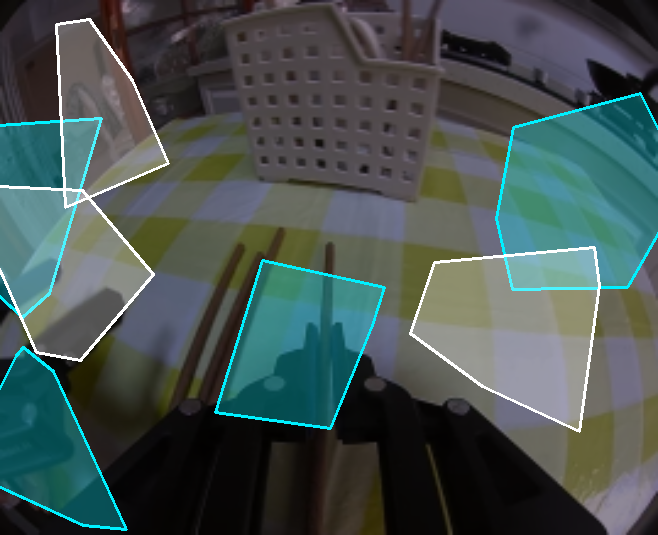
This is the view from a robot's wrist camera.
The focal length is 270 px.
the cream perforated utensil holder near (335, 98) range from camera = 15.3 centimeters
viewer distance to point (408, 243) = 17.3 centimeters
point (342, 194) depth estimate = 21.0 centimeters
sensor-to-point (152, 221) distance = 20.6 centimeters
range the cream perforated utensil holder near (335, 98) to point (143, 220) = 20.1 centimeters
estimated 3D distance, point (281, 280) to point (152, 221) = 15.3 centimeters
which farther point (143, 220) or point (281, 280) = Point (143, 220)
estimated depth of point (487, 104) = 34.3 centimeters
